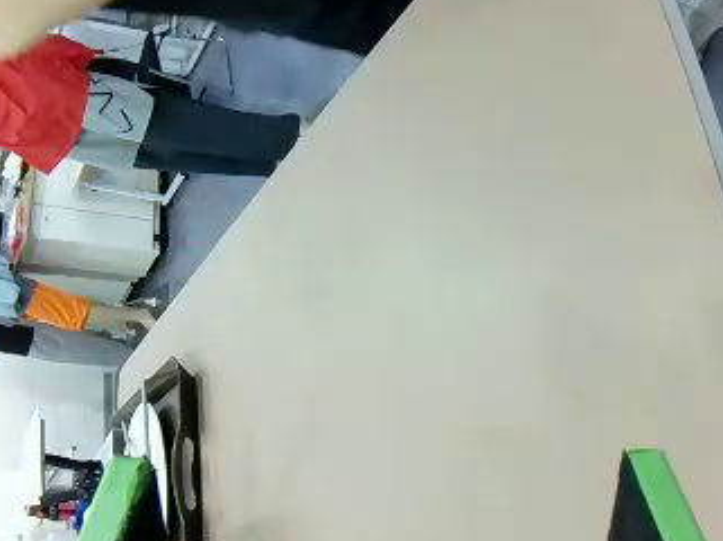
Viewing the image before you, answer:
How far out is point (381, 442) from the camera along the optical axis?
55.9cm

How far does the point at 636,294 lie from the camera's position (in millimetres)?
366

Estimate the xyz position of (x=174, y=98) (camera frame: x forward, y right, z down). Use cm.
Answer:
(254.1, -60.4, -55.0)

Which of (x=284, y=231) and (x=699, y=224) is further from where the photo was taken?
(x=284, y=231)

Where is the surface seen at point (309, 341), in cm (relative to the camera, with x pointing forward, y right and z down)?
(68.3, -4.4, 6.0)

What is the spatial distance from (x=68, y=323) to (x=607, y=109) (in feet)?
12.02

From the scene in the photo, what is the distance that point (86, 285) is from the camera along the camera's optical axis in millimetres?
4127

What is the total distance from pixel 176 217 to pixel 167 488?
313.3 centimetres

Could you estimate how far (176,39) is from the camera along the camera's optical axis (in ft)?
13.67

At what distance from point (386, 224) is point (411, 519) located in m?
0.21

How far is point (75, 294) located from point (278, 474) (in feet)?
11.13

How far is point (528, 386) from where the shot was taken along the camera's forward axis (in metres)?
0.43

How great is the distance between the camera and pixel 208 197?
3560 mm

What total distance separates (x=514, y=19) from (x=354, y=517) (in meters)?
0.36

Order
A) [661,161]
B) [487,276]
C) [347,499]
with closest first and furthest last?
[661,161] → [487,276] → [347,499]

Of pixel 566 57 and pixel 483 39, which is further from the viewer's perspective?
pixel 483 39

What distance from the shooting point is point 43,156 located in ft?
7.96

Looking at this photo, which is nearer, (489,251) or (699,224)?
(699,224)

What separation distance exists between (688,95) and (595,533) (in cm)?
21.1

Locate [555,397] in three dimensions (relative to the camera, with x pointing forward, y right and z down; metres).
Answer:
(0.408, 0.099, 0.066)

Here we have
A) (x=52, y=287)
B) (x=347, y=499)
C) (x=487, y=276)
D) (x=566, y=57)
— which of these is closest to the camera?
(x=566, y=57)

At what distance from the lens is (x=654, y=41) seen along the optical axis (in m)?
0.37

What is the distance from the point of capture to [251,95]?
341.8 cm
